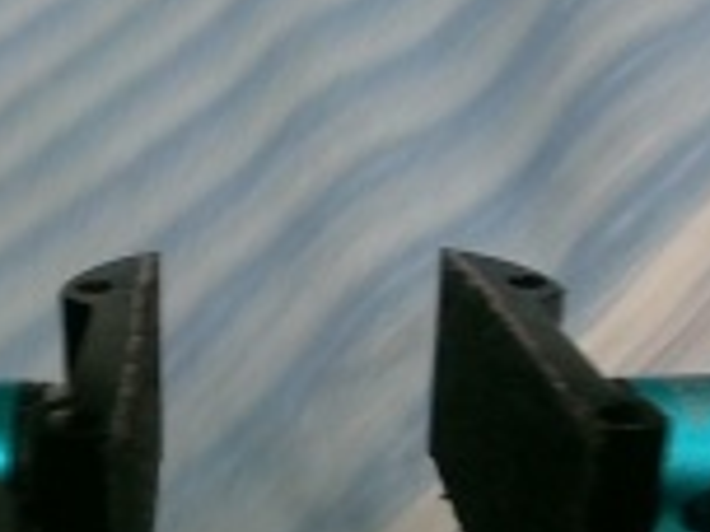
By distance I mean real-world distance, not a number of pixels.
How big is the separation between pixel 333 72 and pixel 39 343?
0.274ft

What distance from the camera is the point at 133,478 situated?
0.077 meters

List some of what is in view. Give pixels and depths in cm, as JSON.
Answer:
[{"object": "towel", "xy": [329, 44], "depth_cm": 21.7}]

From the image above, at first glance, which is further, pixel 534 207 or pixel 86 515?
pixel 534 207

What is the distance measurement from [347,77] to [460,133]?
2.8cm

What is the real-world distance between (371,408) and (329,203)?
44mm

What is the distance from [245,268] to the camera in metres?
0.178

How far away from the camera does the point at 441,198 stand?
187 mm

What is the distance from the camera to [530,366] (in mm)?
82

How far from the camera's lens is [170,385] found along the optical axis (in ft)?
0.531

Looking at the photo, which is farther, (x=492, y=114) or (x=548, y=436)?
(x=492, y=114)

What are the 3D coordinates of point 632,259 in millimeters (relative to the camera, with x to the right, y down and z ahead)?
(44, -1, 176)

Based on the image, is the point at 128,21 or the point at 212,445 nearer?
the point at 212,445

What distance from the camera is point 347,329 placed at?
0.168 meters

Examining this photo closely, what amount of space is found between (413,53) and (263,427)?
9.2cm

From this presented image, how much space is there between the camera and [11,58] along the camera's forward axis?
220 millimetres

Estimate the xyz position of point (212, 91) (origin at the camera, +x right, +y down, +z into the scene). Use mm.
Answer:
(-30, -36, 209)

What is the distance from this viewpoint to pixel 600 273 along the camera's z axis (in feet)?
0.571
